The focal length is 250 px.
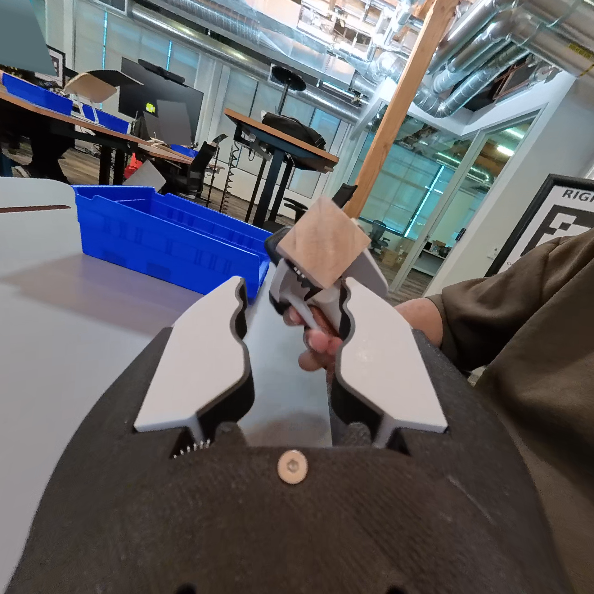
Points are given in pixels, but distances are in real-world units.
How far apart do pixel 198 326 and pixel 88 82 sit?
2878mm

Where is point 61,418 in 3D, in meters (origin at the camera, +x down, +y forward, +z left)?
(0.092, 0.189, 0.177)

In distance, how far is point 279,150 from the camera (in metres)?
1.645

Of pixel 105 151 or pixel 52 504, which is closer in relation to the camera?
pixel 52 504

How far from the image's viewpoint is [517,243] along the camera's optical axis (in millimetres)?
732

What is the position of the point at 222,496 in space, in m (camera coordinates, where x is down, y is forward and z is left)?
(0.037, 0.046, 0.013)

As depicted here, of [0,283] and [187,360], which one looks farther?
[0,283]

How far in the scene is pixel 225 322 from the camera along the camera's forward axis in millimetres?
94

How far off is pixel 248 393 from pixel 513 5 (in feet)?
9.544

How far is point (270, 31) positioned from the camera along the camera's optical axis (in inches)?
158.46

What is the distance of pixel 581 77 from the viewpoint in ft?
6.435

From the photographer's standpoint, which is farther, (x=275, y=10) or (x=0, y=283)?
(x=275, y=10)

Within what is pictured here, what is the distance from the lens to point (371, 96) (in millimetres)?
4393

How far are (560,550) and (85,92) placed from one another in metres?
3.150

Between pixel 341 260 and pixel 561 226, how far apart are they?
88.3cm

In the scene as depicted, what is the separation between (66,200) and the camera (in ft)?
1.869

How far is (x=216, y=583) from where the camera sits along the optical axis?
0.122 feet
